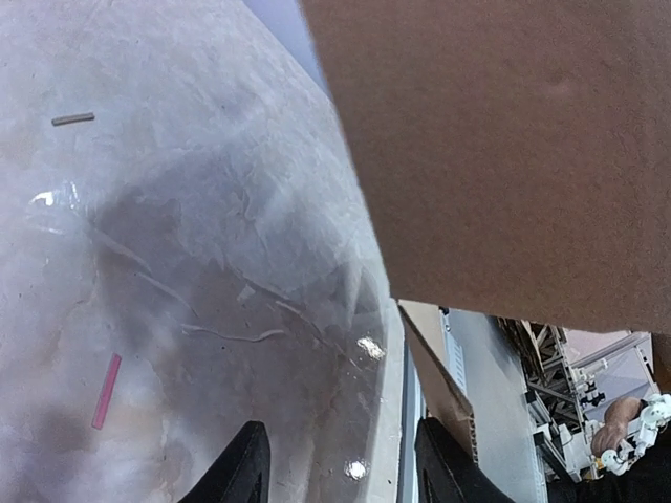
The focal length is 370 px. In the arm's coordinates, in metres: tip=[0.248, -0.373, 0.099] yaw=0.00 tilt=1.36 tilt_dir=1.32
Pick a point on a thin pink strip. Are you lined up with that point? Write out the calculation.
Thin pink strip: at (106, 393)
Where the gripper would land if lowered vertically: (341, 435)
Offset right in the picture ≈ -0.043 m
Offset up in the picture ≈ 0.019 m
Picture right, in the arm's axes = (cos(yaw), sin(yaw)) = (cos(0.00), sin(0.00)) = (1.000, 0.000)
Picture up, in the arm's axes = (-sin(yaw), cos(yaw)) = (0.000, 1.000)
Move = offset right × picture right + offset up × picture up = -0.043 × (1.000, 0.000) + 0.019 × (0.000, 1.000) = (-0.043, 0.019) m
Target = tip + move = (0.248, -0.373) + (-0.043, 0.019) = (0.205, -0.354) m
Distance to move = √((-0.043)² + 0.019²) = 0.047 m
Lined up (within 0.02 m)? 0.047 ≥ 0.02, so no
